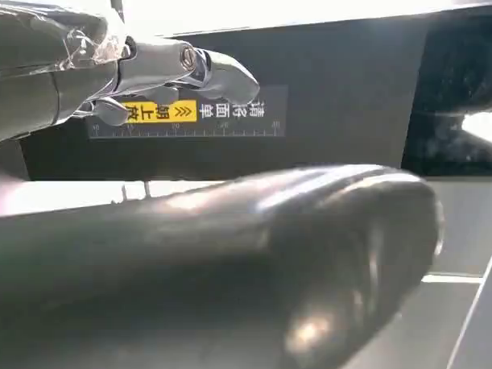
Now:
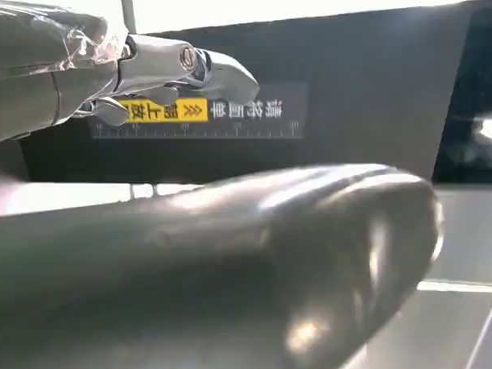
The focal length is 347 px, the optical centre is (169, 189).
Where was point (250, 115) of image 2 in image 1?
[235, 115]
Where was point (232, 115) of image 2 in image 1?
[219, 115]
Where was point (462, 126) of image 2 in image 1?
[426, 124]
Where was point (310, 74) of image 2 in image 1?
[290, 77]
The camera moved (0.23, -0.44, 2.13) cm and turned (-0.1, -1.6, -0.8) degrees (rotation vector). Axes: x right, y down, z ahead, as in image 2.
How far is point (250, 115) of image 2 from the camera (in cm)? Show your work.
Match in image 1: (235, 115)
Lens distortion: small
Without the rotation = (235, 115) rotated by (0.1, 1.6, 0.8) degrees = (246, 115)
Parallax in x = 246 - 250 = -4 px, too small to triangulate
Depth by eye ~ 27.7 cm
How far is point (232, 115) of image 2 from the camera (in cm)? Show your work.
Match in image 1: (219, 115)
Lens distortion: small
Without the rotation = (219, 115) rotated by (0.1, 1.6, 0.8) degrees = (230, 115)
Parallax in x = 230 - 232 = -2 px, too small to triangulate
Depth by eye ~ 28.0 cm
